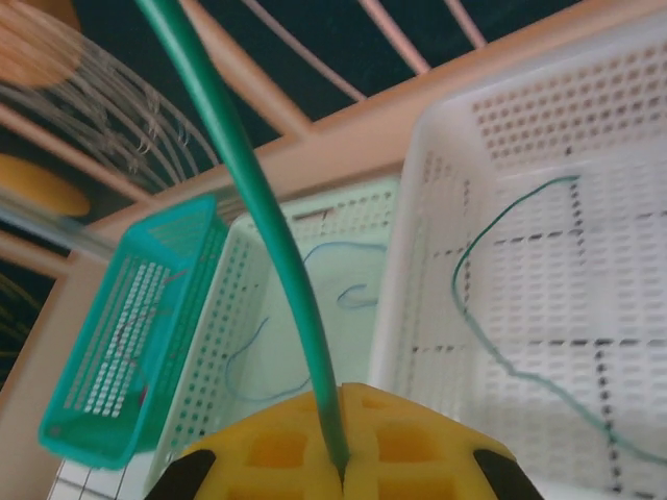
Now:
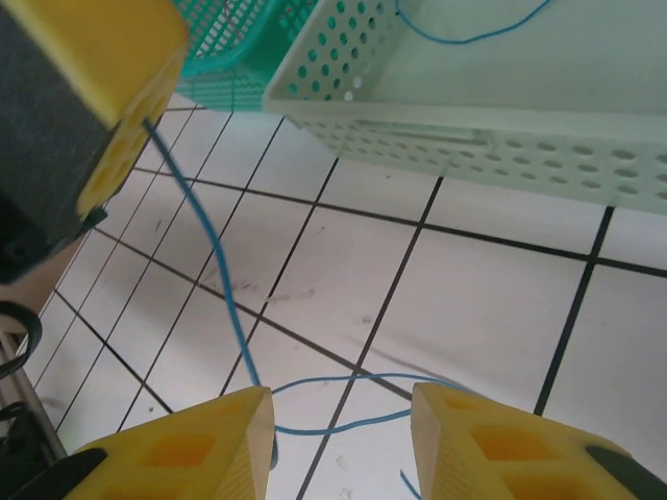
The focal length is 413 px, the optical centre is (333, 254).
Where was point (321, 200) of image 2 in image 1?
out of view
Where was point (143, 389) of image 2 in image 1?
out of view
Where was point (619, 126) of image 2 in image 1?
out of view
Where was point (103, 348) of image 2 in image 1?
out of view
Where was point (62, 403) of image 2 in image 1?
out of view
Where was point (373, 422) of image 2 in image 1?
out of view
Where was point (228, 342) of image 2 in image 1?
out of view
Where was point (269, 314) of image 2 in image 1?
out of view
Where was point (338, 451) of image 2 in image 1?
out of view
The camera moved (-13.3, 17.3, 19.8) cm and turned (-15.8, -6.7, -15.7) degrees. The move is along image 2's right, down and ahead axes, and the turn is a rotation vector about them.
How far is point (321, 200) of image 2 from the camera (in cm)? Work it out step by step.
Same point in image 1: out of view, so can't triangulate
Depth ≈ 33.1 cm
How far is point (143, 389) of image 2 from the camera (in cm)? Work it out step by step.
Same point in image 1: out of view, so can't triangulate
Depth ≈ 36.3 cm
